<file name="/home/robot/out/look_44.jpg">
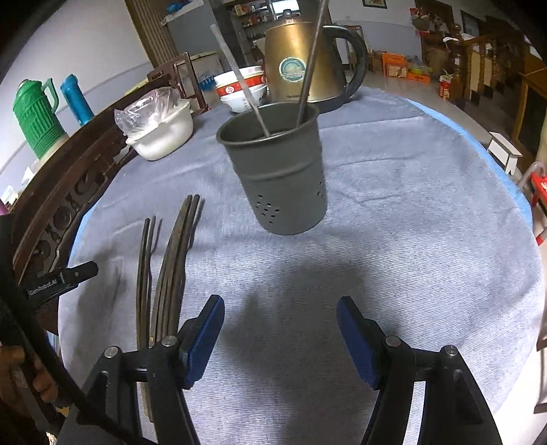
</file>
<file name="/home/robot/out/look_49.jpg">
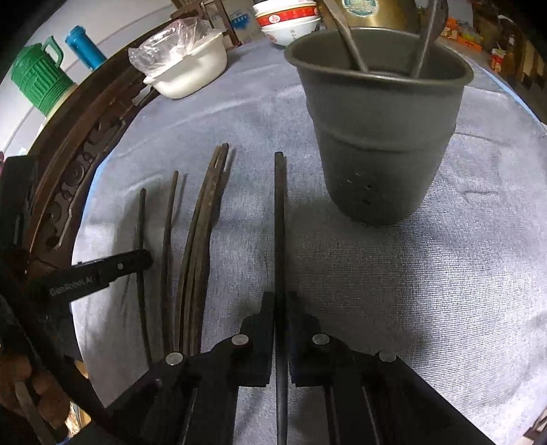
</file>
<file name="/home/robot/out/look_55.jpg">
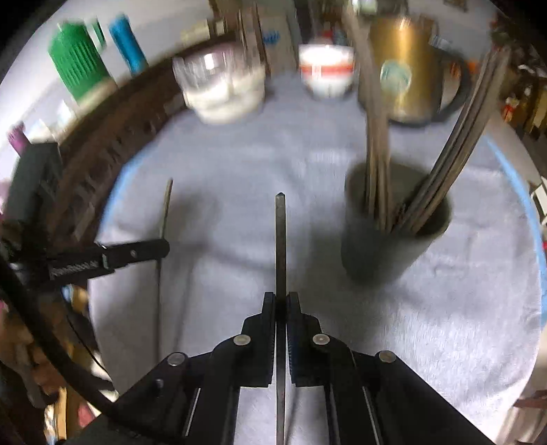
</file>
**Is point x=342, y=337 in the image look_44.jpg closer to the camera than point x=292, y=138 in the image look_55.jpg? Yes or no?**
Yes.

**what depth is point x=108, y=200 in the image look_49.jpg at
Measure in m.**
Approx. 0.268 metres.

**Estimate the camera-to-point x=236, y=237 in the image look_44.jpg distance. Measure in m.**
Approx. 0.213 metres.

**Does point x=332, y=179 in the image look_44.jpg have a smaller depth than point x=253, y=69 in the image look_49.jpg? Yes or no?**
Yes.

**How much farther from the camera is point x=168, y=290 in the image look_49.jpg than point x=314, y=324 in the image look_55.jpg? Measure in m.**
0.062 metres.

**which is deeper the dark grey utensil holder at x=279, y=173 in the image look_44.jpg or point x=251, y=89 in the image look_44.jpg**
Point x=251, y=89 in the image look_44.jpg.

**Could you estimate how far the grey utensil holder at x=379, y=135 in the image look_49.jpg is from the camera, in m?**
Approx. 0.056 metres.

